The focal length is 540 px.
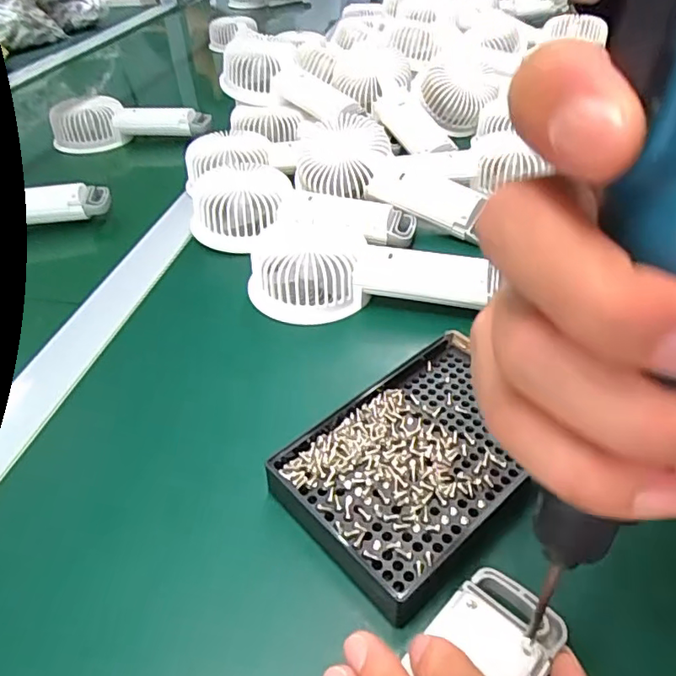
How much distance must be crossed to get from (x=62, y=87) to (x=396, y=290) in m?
0.968

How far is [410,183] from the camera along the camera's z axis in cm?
43.6

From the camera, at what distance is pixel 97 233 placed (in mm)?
489

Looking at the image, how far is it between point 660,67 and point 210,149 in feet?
1.477

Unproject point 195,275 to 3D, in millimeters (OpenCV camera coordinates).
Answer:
(-109, -48, 416)

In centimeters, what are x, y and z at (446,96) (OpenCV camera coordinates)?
(11.2, -24.9, 56.1)

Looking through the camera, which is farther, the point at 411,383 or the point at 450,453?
the point at 411,383

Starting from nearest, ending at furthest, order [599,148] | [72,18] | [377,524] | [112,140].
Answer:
[599,148]
[377,524]
[112,140]
[72,18]

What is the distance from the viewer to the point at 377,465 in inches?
10.31

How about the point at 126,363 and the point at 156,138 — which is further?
the point at 156,138

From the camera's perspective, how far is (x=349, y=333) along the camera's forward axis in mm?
364

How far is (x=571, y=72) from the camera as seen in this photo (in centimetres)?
9.3

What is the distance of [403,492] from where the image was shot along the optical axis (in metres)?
0.251

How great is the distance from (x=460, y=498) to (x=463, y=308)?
0.486 feet

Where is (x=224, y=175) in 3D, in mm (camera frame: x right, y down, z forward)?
(-93, -133, 446)

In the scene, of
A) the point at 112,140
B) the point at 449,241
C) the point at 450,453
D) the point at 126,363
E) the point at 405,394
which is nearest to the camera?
the point at 450,453

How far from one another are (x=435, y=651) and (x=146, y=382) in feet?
0.738

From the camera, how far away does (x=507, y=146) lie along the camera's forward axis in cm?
47.3

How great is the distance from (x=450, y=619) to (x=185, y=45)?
47.78 inches

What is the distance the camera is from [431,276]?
0.359 metres

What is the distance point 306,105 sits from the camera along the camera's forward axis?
54.5cm

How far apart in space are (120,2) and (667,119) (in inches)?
52.70

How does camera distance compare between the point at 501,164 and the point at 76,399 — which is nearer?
the point at 76,399
